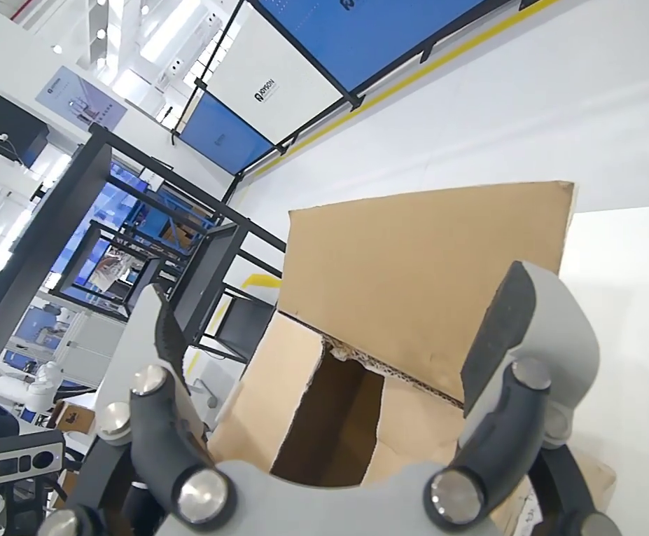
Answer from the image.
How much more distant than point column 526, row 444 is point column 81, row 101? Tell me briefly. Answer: Estimated 10.1 feet.
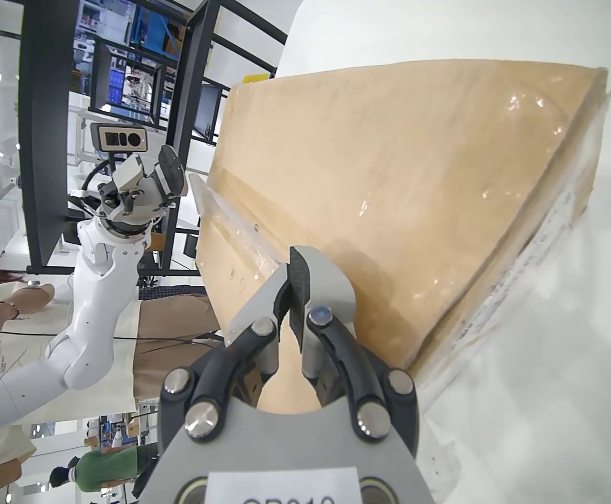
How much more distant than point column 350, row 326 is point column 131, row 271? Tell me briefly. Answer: Estimated 1.1 feet.
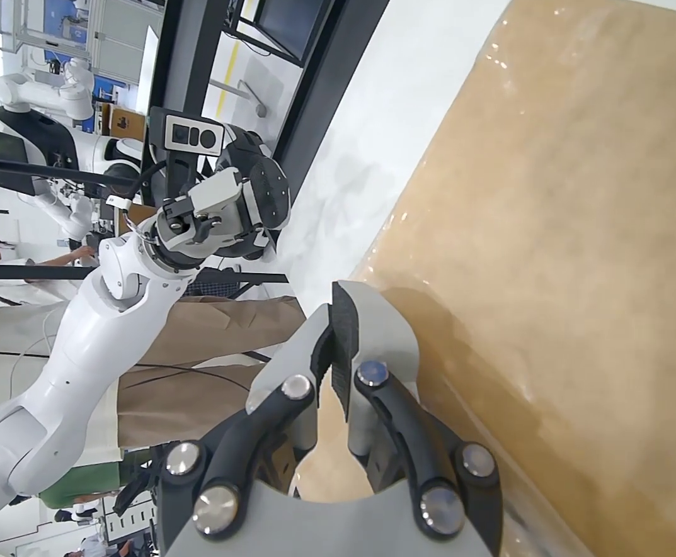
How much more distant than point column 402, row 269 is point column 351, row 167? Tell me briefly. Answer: Estimated 0.9 feet.
